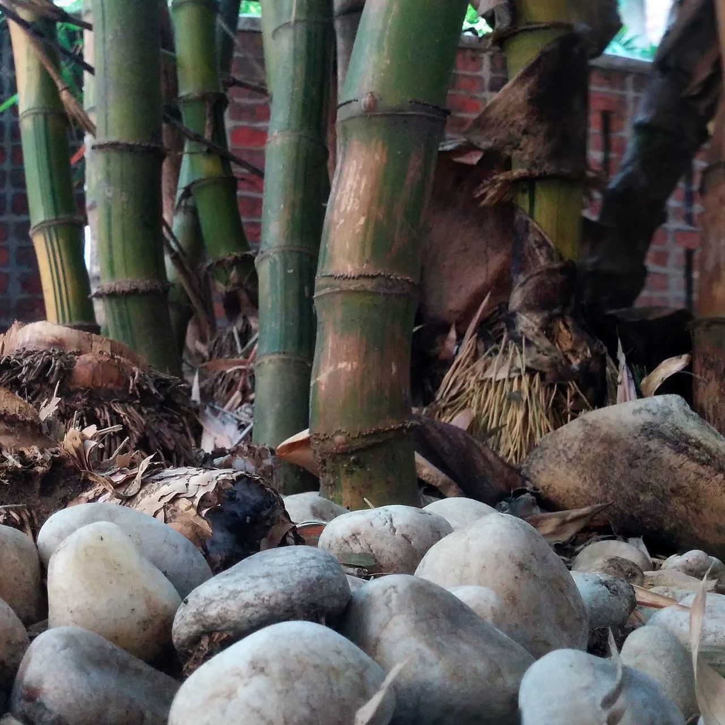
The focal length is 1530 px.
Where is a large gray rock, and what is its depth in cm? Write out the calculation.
Pixel: (264, 595)
Endpoints: (175, 621), (343, 572)
Size in the image = √((343 - 175)² + (621 - 572)²) = 175 px
Actual size ≈ 15.0 cm
Distance from the camera = focal length × actual size / size in the image = 1530 × 15.0 / 175 = 131.1 cm
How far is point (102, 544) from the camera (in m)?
1.349
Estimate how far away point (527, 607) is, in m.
1.373
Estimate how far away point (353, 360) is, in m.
1.768
